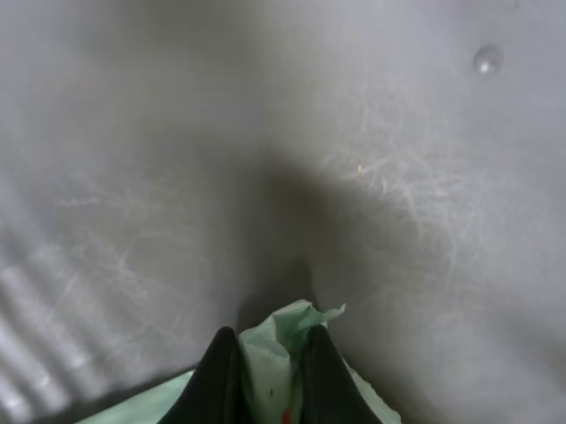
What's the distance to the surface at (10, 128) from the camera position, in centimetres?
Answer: Estimated at 9 cm.
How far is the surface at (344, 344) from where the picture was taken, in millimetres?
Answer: 104 mm from the camera.
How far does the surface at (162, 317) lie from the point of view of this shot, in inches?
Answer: The surface at (162, 317) sits about 4 in away.
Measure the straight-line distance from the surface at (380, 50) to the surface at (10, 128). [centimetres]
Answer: Around 9 cm, point to point.
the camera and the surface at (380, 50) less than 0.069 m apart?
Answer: no
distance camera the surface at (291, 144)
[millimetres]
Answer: The depth is 93 mm.
